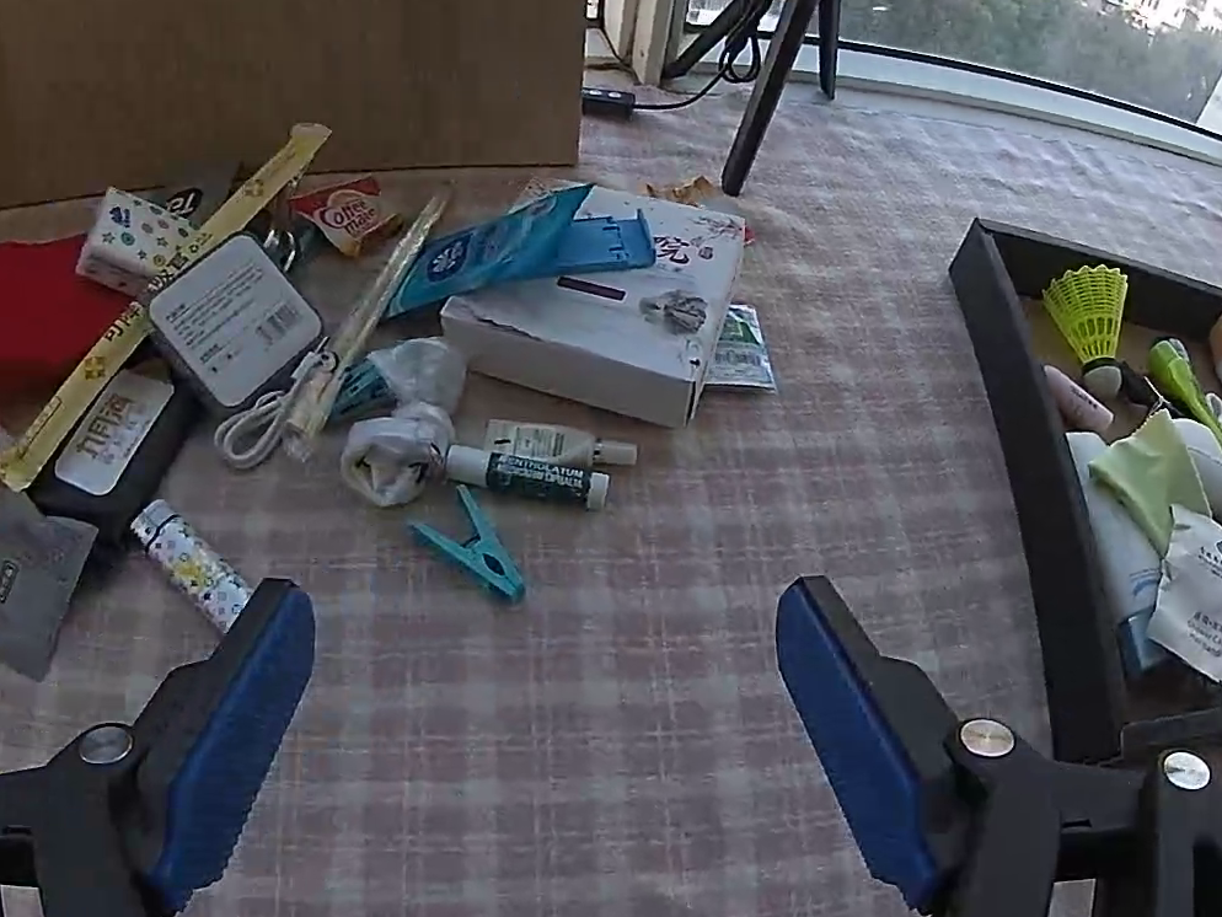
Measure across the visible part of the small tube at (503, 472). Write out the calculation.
Physical size ≈ 6.9 cm
Endpoints: (447, 462), (606, 492)
Size in the image = √((606 - 447)² + (492 - 462)²) = 162 px
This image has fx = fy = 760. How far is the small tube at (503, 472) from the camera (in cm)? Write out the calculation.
Depth = focal length × physical size / size in the image = 760 × 6.9 / 162 = 32.4 cm
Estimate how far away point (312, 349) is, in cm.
34.6
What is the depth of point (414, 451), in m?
0.303
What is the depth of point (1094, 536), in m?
0.300
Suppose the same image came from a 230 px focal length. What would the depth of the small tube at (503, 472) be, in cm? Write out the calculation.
Depth = focal length × physical size / size in the image = 230 × 6.9 / 162 = 9.8 cm
